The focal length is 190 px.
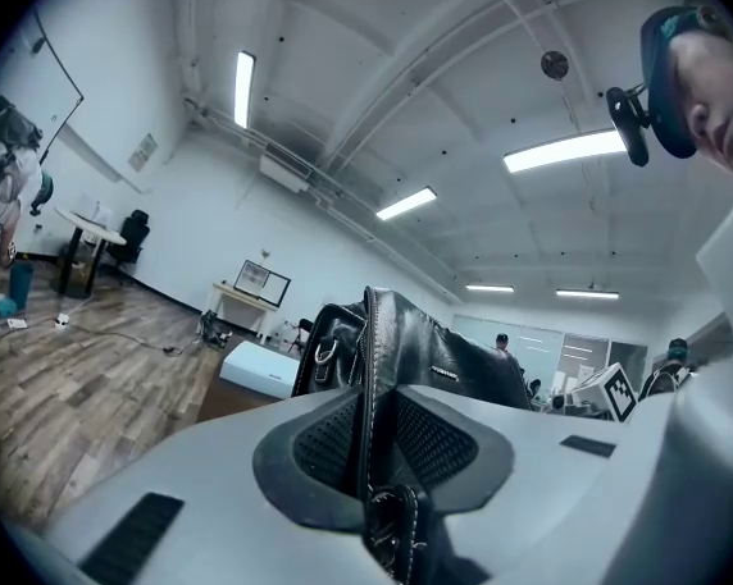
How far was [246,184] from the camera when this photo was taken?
3.166m

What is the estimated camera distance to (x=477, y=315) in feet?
17.503

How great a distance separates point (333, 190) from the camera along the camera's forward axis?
339.3 centimetres

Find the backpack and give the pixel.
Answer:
[410,350]

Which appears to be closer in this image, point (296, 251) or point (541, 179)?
point (541, 179)

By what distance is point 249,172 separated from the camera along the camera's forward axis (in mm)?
3152

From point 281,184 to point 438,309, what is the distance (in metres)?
5.434

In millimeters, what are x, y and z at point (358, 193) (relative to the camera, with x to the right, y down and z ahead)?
(-203, -2206, 4042)

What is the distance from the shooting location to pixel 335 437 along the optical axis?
0.242 feet

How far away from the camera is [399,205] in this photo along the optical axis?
272.3 cm

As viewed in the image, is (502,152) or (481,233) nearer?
(502,152)

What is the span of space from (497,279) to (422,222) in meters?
2.891

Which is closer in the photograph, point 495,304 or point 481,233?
point 481,233

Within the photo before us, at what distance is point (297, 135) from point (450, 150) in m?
2.542

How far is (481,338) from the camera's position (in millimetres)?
4928

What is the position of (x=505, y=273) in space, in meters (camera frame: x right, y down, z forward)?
(3.869, -0.535, 4.638)

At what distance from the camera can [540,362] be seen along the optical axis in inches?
135.64

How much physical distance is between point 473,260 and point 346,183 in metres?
3.921
